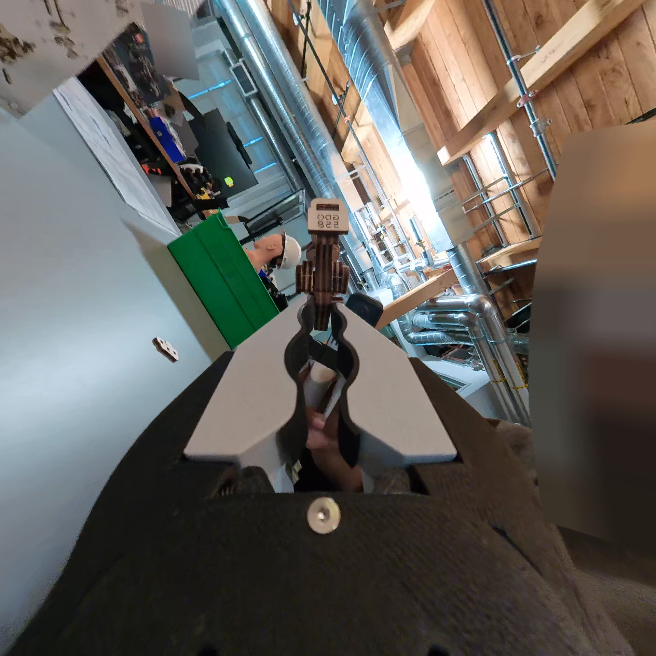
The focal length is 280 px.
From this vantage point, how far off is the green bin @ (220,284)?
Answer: Roughly 45.2 cm
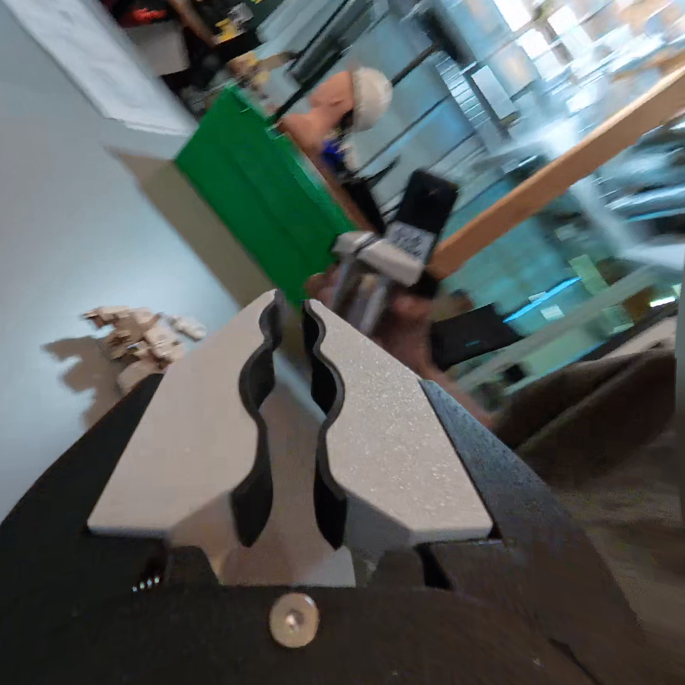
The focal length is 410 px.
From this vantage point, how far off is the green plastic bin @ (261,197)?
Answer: Roughly 44.9 cm
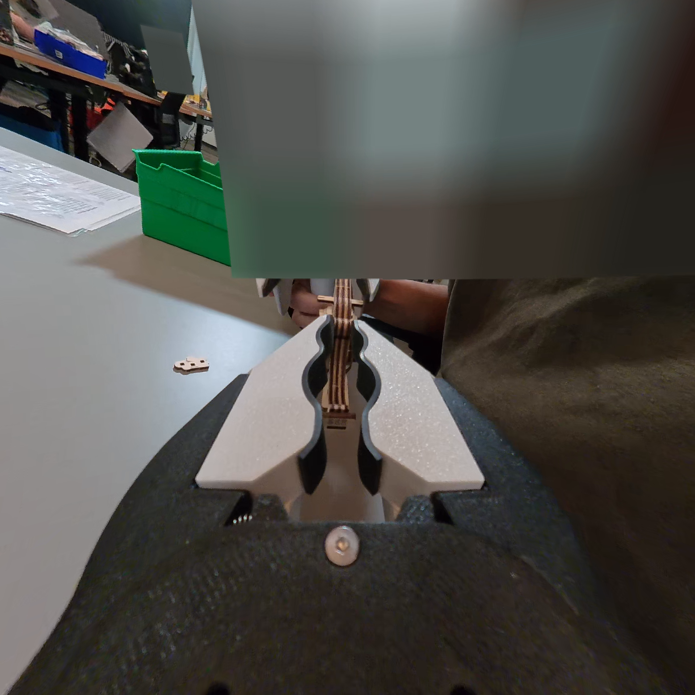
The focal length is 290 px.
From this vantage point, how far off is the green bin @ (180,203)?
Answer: Roughly 38.3 cm
